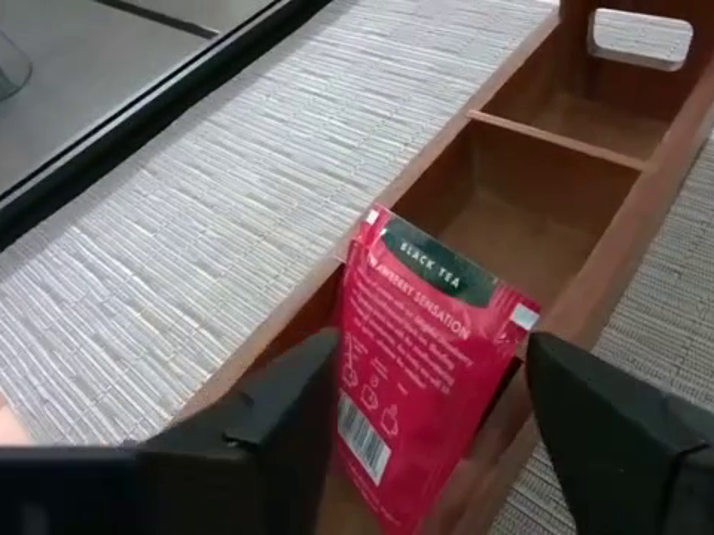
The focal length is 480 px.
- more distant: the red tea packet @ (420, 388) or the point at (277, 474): The red tea packet @ (420, 388).
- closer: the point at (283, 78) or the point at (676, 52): The point at (676, 52).
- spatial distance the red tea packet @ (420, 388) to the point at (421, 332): 14 millimetres.
